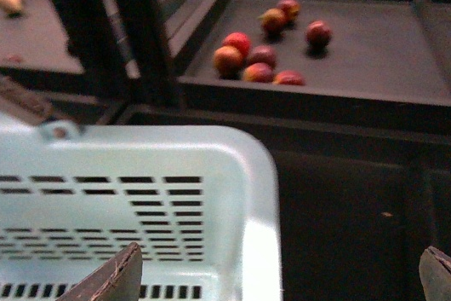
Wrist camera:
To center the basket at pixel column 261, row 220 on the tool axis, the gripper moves 0.4 centimetres left and 3.9 centimetres down.
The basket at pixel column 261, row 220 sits 8.0 centimetres from the gripper's fingertips.
